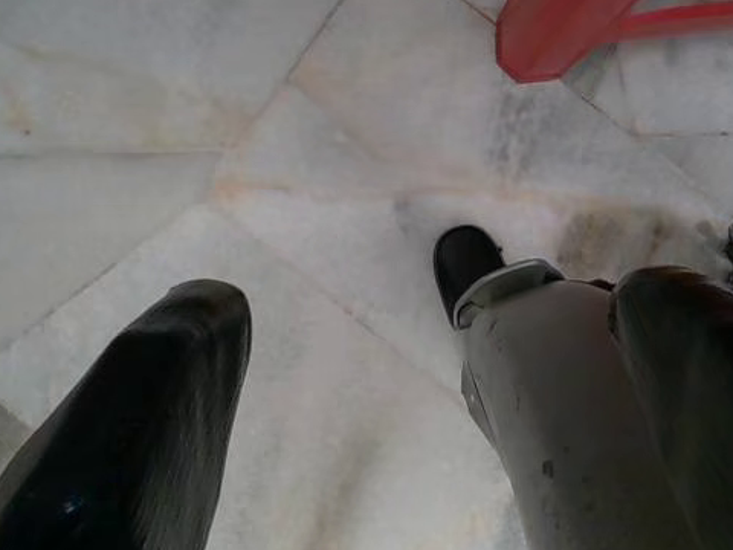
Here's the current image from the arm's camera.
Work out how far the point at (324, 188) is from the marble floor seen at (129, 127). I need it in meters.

0.211

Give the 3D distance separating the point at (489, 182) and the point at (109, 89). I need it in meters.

0.400

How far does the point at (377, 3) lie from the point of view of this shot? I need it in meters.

0.612

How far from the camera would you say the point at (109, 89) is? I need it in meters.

0.642

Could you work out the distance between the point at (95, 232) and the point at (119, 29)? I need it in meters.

0.209

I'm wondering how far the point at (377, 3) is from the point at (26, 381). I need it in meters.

0.537

